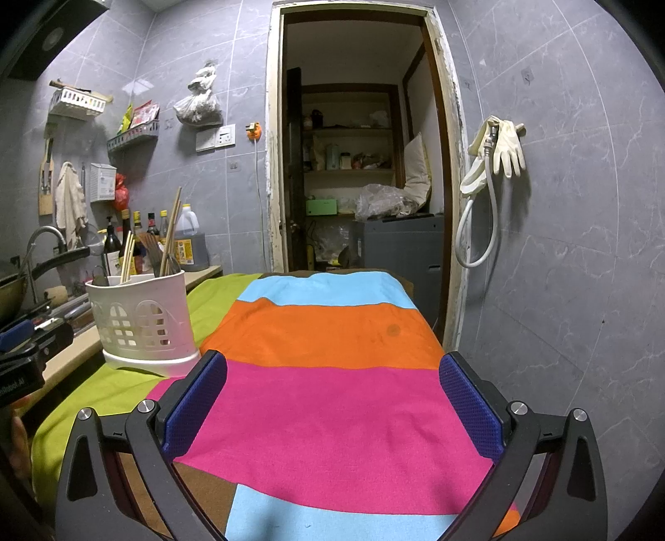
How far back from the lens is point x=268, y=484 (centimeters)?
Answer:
Point x=268, y=484 sits about 13.9 centimeters away.
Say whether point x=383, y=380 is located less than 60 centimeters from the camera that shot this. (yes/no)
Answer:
yes
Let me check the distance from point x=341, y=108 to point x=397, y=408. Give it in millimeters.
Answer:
Roughly 2347 millimeters in a straight line.
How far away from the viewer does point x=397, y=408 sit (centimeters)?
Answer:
21.4 centimeters.
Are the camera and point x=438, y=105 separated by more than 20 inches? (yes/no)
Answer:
yes
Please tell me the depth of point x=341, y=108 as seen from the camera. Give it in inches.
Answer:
Roughly 75.1 inches from the viewpoint.
